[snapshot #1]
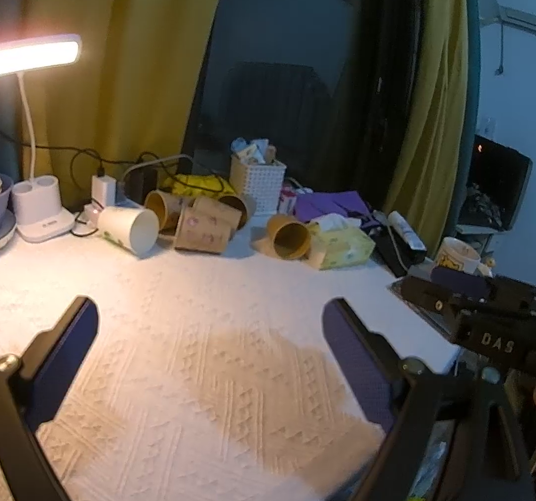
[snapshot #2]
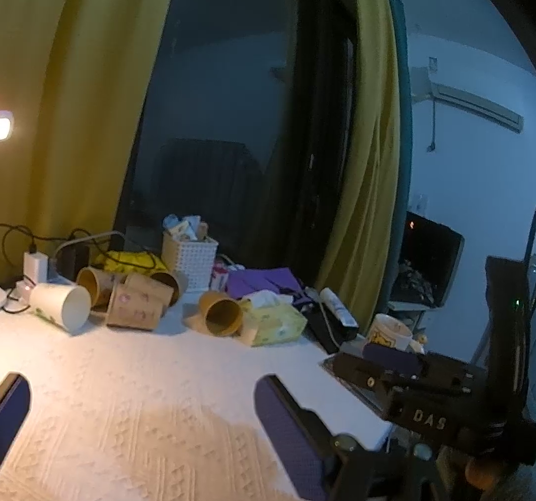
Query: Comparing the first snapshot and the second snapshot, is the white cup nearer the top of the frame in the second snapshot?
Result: no
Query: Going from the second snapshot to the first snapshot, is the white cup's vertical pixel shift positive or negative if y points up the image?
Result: positive
